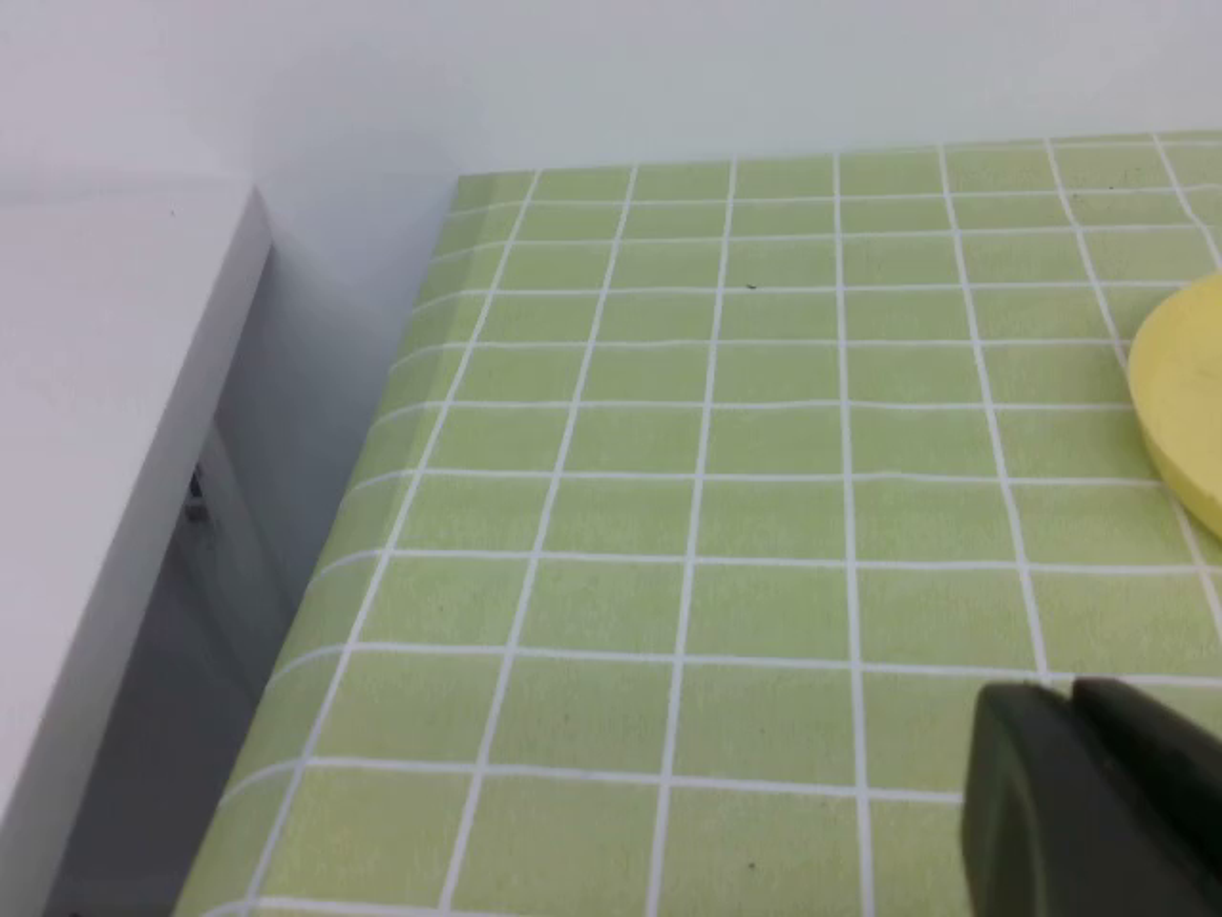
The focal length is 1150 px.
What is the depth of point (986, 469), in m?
0.391
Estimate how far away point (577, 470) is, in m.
0.413
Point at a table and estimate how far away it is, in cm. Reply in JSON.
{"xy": [629, 572], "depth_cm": 37.0}
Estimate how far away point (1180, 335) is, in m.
0.424
